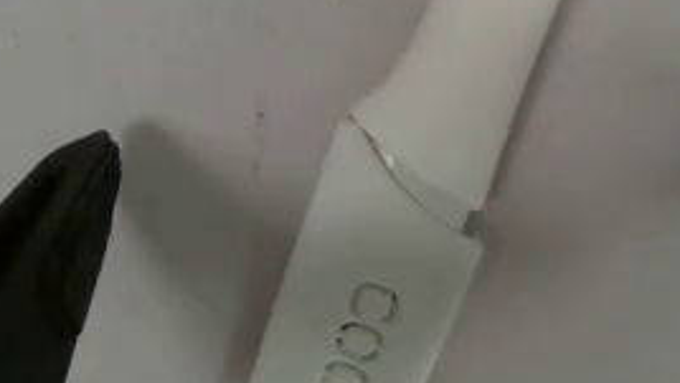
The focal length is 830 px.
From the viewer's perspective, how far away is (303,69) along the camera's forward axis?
0.129 m

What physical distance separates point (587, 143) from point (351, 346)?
0.166 feet

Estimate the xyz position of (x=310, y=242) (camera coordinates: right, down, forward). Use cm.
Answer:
(-0.4, 0.8, 13.3)

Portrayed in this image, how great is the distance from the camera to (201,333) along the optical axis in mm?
144

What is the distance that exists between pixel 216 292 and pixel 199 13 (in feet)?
0.152

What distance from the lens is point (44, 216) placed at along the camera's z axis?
101mm

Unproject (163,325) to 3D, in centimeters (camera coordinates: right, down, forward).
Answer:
(-3.0, 2.3, 14.4)

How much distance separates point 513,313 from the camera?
0.452 feet

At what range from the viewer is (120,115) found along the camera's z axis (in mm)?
133

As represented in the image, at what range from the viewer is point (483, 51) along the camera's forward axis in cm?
12.2

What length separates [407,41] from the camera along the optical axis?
0.126 m

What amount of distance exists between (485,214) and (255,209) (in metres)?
0.037

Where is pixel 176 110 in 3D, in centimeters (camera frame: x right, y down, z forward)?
(-2.6, -1.3, 13.2)

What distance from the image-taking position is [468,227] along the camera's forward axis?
13.3 cm

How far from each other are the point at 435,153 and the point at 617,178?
0.099 feet

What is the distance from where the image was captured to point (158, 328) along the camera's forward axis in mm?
145

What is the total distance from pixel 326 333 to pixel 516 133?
0.045m
